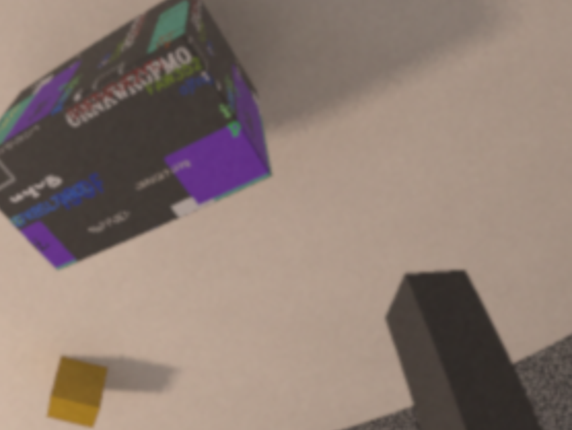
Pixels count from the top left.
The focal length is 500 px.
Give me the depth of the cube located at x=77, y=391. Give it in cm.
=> It's roughly 32cm from the lens.
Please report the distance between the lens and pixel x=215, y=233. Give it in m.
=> 0.27m or so.
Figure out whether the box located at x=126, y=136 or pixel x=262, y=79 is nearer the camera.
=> The box located at x=126, y=136 is closest.
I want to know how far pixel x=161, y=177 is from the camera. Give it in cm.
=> It's about 16cm away.
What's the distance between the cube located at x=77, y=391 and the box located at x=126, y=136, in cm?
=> Best guess: 24cm.
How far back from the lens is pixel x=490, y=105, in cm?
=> The camera is 24cm from pixel x=490, y=105.
